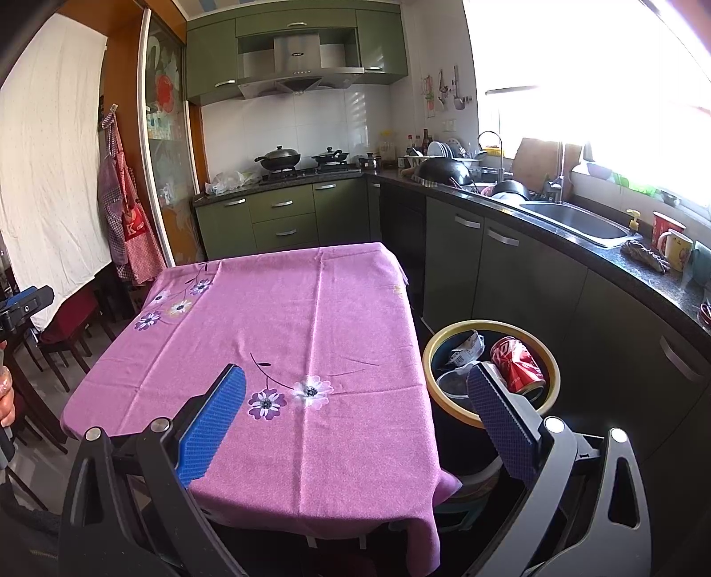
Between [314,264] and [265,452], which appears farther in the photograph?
[314,264]

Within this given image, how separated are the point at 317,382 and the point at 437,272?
968 millimetres

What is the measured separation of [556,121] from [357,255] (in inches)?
47.60

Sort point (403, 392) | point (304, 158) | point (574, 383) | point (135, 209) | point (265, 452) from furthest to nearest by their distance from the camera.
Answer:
1. point (304, 158)
2. point (135, 209)
3. point (574, 383)
4. point (403, 392)
5. point (265, 452)

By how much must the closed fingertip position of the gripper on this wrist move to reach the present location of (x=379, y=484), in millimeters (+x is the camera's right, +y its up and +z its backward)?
(23, -138, -74)

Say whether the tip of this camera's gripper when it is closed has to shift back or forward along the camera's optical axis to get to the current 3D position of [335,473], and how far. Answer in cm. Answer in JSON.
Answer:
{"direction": "forward", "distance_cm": 8.8}

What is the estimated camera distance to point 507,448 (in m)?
0.070

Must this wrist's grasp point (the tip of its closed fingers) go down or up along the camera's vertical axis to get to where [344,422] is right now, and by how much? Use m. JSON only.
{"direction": "down", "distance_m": 0.103}

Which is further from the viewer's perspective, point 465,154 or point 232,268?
point 465,154

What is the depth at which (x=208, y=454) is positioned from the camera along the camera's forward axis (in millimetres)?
73

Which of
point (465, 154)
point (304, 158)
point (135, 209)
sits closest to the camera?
point (135, 209)

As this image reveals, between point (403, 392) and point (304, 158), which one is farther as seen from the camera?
point (304, 158)

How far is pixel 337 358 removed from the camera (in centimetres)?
35.9

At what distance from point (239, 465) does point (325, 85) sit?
8.125 ft

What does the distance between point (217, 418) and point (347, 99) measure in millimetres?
2588

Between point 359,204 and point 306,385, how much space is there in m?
1.807

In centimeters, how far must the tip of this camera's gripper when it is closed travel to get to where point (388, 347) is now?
24.9

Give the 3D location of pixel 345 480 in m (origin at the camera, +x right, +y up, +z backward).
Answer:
(-0.006, -0.174, -0.210)

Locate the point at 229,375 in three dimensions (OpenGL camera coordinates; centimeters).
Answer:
(-5.0, -3.4, -10.0)

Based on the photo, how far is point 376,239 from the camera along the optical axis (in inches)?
77.29

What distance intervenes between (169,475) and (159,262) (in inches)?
61.37

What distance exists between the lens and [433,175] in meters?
1.163

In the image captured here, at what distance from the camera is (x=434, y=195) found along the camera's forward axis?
3.410 feet

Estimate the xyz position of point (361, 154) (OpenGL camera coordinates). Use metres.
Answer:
(0.079, 1.249, -2.248)

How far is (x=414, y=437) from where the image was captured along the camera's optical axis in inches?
9.65

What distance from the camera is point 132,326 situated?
45.5 cm

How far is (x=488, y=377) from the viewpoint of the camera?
0.308 feet
